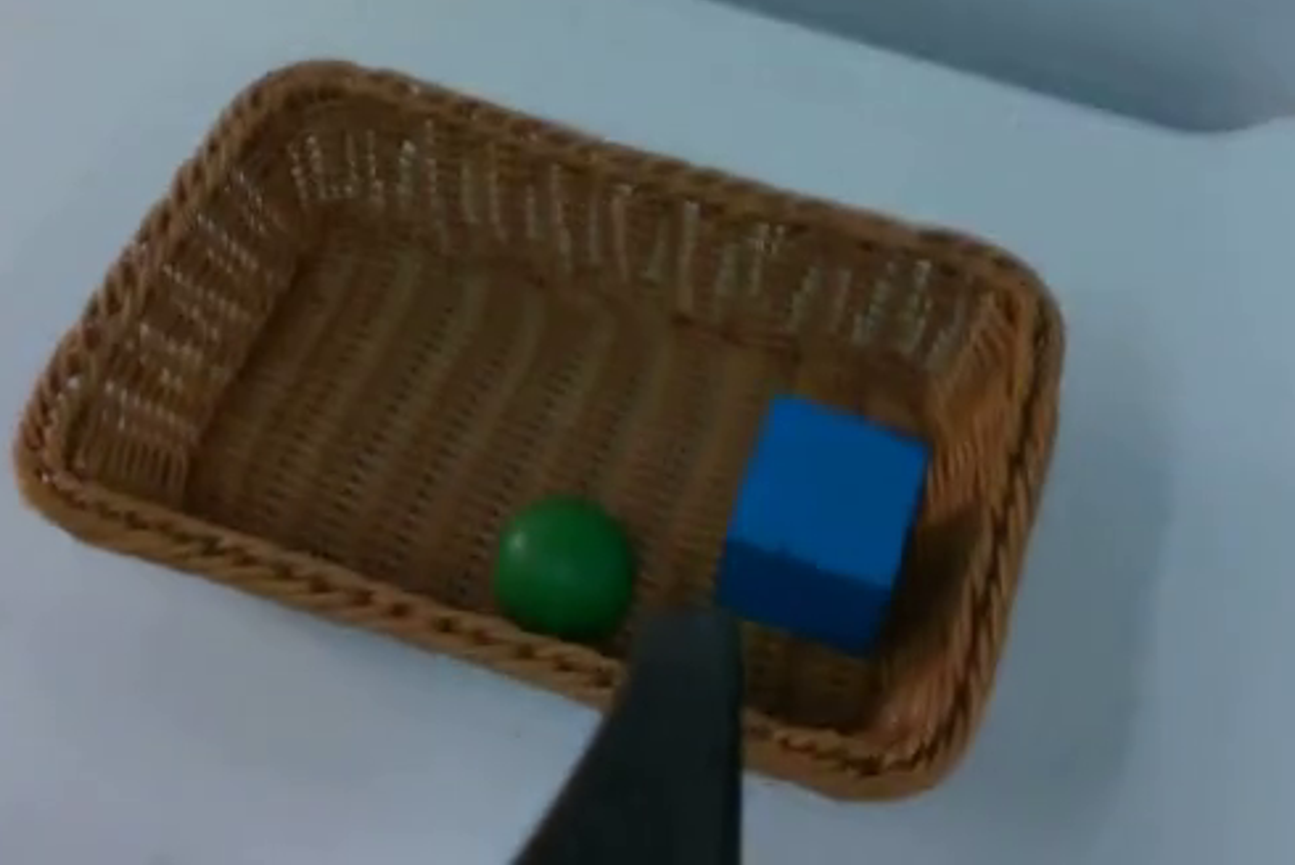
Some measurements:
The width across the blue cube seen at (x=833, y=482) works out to 4.9 cm.
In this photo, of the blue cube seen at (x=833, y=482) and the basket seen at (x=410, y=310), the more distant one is the basket.
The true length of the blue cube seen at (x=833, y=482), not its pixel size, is 6.9 cm.
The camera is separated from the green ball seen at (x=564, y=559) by 47.3 cm.
